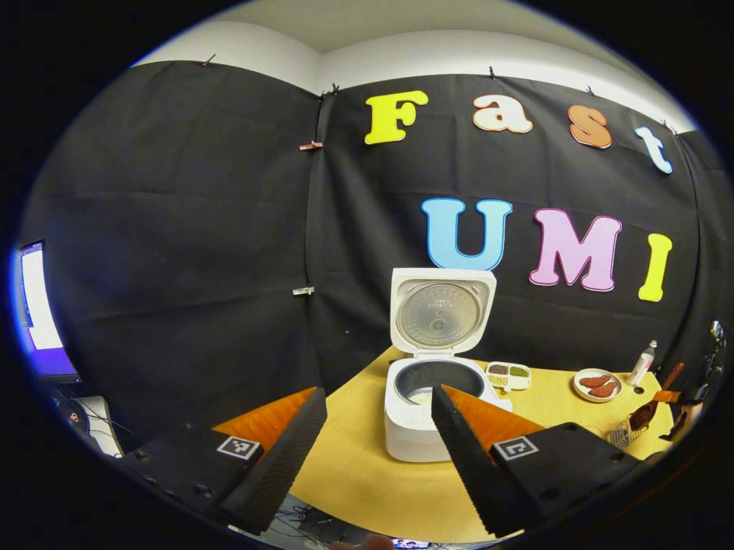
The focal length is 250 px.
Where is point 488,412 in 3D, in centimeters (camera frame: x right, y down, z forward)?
(6.2, 8.0, 9.5)

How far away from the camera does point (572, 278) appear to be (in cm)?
64.2

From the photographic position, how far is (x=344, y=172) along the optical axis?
96.3 centimetres

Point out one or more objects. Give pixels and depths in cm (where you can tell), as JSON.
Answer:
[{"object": "wooden table", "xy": [360, 473]}, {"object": "monitor", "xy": [38, 313]}, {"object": "white rice cooker", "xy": [420, 416], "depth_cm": 33.8}, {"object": "inner pot", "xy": [437, 380], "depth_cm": 56.1}, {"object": "small bottle", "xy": [642, 363]}, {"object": "wire chopstick holder", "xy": [621, 434]}]

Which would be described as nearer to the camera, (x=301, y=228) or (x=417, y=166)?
(x=417, y=166)

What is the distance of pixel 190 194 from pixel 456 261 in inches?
37.68

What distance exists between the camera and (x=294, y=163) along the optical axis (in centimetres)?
91.8

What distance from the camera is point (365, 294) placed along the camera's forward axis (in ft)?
3.392

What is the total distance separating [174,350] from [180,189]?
577 mm

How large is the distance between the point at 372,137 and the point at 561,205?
803mm

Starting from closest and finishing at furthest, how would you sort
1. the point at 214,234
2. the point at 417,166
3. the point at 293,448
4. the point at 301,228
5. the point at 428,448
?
the point at 293,448 < the point at 428,448 < the point at 214,234 < the point at 417,166 < the point at 301,228

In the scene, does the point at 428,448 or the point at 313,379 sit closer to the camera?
the point at 428,448

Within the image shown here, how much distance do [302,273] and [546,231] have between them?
985 millimetres

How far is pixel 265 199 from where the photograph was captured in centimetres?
83.9

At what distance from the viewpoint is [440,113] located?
74.1cm

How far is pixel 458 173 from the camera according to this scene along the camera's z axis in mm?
779

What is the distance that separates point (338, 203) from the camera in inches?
39.38

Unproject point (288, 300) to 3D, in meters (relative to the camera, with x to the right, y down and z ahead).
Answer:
(-0.328, 0.120, 0.979)
